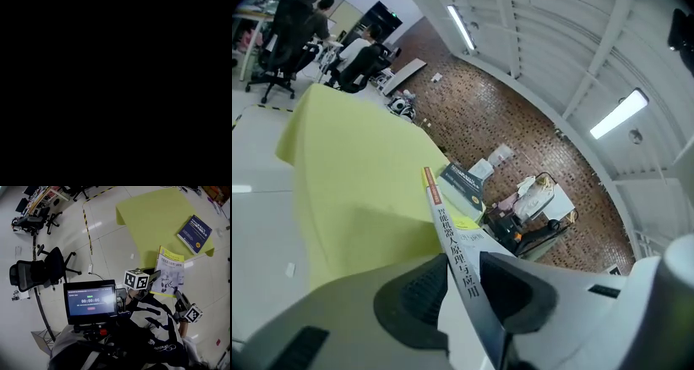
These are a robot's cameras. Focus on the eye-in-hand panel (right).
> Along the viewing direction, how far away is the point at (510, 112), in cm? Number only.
256.3
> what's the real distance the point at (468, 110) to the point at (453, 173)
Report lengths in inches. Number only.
117.5
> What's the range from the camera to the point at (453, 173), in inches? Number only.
18.9
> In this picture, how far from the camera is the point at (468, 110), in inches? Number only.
113.5
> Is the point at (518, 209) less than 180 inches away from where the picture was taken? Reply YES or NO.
YES.
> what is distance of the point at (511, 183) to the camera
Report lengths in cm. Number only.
253.0
